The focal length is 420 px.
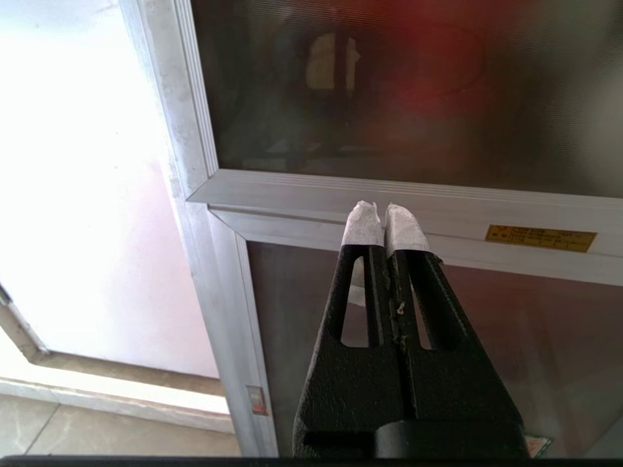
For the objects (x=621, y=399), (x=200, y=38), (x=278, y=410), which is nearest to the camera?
(x=200, y=38)

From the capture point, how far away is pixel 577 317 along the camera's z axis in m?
0.383

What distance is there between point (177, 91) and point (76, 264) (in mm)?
675

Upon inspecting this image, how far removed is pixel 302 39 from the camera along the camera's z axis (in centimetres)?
29.4

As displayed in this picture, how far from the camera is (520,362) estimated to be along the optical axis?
1.468ft

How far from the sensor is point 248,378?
0.587m

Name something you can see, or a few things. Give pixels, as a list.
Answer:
- aluminium-framed dark glass door [480,98]

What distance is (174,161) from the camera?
0.379m

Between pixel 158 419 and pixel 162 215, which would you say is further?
pixel 158 419

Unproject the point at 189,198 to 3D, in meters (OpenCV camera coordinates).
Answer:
(-0.113, -0.033, 0.400)

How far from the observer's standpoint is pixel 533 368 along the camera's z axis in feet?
1.475

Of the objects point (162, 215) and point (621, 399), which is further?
point (162, 215)

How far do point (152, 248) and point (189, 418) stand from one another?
57.1cm

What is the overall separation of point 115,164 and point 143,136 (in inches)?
3.23

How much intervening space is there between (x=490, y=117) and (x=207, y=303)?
36.2 cm

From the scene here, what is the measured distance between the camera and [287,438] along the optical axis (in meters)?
0.696

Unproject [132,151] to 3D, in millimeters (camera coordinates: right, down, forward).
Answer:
(-273, -126, 664)

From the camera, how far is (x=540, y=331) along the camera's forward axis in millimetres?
406
